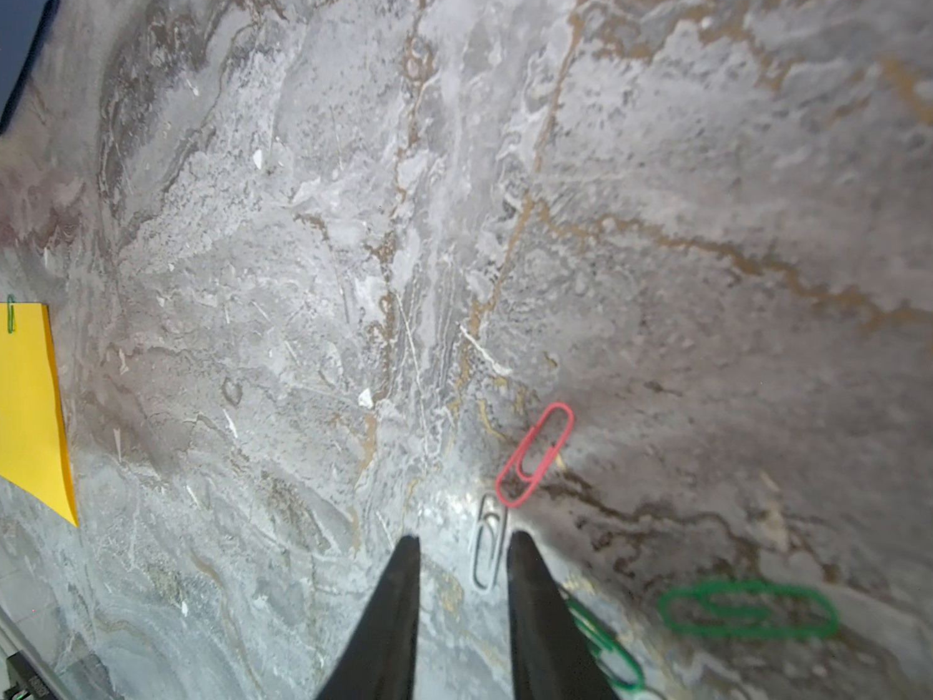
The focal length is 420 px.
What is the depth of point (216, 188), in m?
0.16
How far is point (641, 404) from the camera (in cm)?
8.7
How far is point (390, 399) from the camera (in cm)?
12.5
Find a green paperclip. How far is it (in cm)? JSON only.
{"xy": [747, 628], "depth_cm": 8.1}
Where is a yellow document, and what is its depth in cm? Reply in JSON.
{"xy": [27, 441], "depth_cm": 34.0}
